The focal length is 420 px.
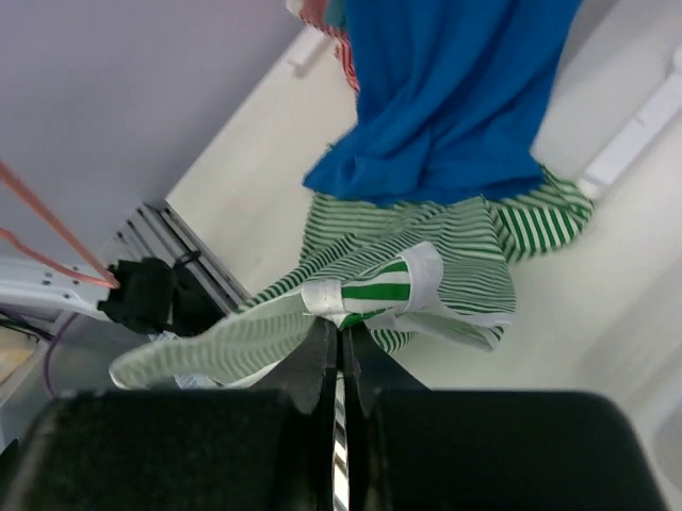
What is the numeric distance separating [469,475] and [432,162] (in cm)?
50.3

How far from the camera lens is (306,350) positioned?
10.0cm

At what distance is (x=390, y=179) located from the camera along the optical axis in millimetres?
513

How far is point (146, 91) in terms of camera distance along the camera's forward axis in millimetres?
693

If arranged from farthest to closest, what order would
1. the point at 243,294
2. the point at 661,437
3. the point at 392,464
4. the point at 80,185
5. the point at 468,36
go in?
the point at 80,185, the point at 243,294, the point at 468,36, the point at 661,437, the point at 392,464

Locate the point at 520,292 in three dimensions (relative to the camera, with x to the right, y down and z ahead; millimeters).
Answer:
(183, 33, 433)

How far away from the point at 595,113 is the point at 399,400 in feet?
1.778

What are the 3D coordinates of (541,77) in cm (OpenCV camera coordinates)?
(21.7, -20.2, 45.6)

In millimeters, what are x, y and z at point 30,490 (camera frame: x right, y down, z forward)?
(-23, 17, 30)

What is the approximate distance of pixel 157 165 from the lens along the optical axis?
776 millimetres

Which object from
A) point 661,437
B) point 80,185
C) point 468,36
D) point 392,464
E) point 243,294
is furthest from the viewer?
point 80,185

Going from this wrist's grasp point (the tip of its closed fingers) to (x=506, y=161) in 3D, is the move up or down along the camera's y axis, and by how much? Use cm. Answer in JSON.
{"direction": "up", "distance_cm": 12.9}

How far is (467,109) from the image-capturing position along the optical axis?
48.1 centimetres

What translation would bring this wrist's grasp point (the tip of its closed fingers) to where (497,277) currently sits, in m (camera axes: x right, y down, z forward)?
(0.146, -0.003, 0.247)

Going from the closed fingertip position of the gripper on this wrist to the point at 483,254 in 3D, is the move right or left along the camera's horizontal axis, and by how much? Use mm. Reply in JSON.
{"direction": "right", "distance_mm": 140}

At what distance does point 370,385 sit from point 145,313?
1.586 ft

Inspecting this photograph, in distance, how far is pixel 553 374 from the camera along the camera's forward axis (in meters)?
0.393

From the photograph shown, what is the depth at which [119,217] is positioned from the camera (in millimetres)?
785

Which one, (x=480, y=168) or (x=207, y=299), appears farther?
(x=207, y=299)

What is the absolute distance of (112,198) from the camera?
0.756 m

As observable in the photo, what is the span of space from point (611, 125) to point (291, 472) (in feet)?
1.747

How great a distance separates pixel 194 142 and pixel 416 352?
23.52 inches

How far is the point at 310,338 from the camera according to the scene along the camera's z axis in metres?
0.110

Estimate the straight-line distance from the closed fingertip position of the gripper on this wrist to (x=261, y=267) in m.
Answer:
0.470

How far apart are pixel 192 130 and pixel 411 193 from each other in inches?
19.12

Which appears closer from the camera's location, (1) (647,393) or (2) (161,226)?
(1) (647,393)

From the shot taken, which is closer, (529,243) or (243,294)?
(529,243)
